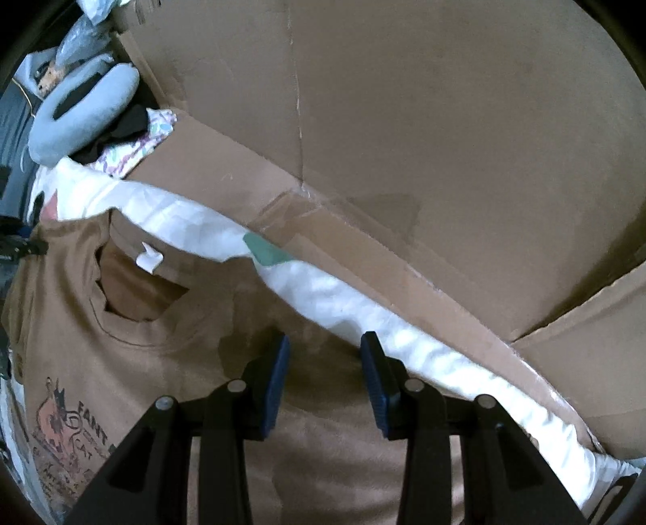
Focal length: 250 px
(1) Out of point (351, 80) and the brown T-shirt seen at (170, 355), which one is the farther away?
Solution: the brown T-shirt seen at (170, 355)
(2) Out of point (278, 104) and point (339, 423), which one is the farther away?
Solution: point (278, 104)
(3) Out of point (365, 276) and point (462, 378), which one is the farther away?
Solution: point (365, 276)
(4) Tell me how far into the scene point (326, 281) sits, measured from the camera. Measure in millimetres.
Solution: 155 mm
